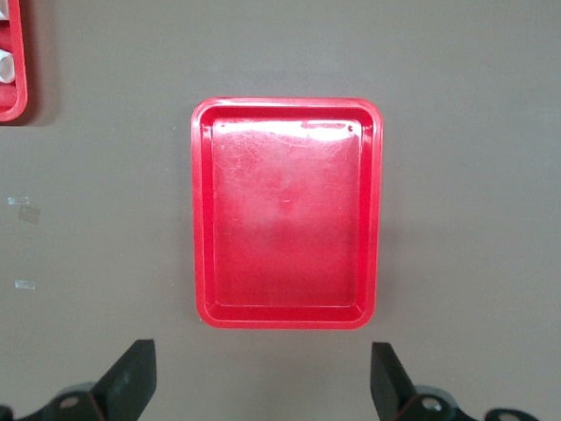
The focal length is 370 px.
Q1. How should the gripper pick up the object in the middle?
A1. Grip it gently by its raised rim and keep it level while lifting.

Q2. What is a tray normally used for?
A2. It is normally used for holding or carrying small items together.

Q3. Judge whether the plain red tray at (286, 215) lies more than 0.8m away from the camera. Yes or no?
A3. No

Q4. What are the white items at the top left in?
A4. They are in a red container that is only partly in view.

